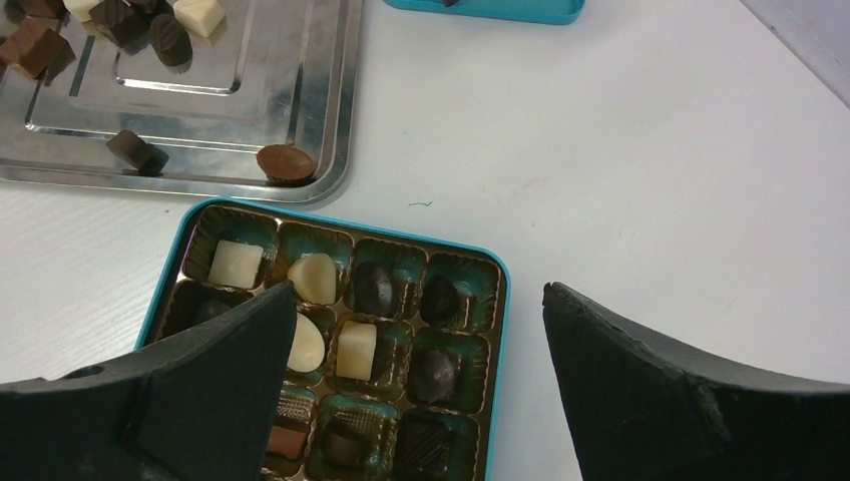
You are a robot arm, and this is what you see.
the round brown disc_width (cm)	2.6
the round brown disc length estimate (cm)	3.6
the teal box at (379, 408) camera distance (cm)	24.8
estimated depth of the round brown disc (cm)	29.1
